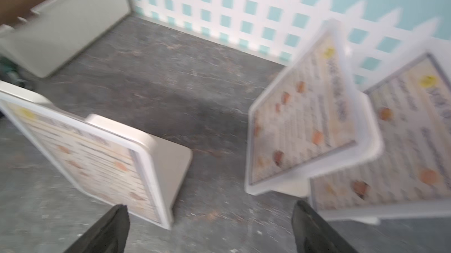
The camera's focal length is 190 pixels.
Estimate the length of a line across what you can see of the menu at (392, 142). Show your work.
Physical size ≈ 14.0 cm
Edges: (386, 78), (399, 202)
Size in the image = sqrt((399 - 386)^2 + (202 - 78)^2) = 125 px
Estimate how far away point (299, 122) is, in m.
0.240
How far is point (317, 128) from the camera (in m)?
0.207
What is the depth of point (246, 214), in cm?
31.1
